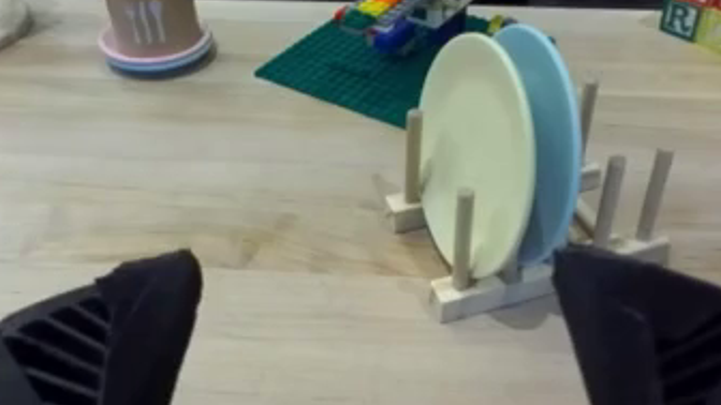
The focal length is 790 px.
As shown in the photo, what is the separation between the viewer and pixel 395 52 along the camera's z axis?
1.833 ft

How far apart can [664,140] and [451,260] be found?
0.19 m

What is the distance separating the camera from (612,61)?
1.865 feet

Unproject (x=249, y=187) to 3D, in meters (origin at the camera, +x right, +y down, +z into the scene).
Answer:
(-0.064, -0.009, 0.459)

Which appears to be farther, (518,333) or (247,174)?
(247,174)

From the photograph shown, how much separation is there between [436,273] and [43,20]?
40.5 centimetres

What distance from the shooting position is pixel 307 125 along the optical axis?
1.666 feet

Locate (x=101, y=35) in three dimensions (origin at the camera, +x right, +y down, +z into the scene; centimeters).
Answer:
(-18.5, -12.0, 56.5)

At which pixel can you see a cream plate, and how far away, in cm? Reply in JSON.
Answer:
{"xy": [471, 153], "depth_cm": 36.7}

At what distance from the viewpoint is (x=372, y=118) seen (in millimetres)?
512

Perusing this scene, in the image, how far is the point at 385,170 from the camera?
0.47m

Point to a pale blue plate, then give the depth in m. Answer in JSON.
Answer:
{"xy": [539, 131], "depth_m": 0.343}

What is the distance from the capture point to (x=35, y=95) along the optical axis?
1.767ft

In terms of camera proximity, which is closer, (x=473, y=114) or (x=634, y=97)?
(x=473, y=114)

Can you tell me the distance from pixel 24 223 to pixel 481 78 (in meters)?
0.26

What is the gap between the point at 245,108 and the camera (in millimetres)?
524

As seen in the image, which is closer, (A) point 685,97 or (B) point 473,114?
(B) point 473,114

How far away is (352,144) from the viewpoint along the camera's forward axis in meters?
0.49

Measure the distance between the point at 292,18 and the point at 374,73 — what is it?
11.0 cm
